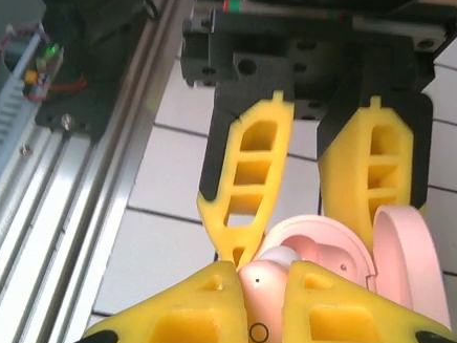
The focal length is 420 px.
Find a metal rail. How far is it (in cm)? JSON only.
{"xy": [15, 302], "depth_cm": 35.4}
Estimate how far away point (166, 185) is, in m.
0.43
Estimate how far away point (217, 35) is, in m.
0.14
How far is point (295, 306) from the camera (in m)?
0.07
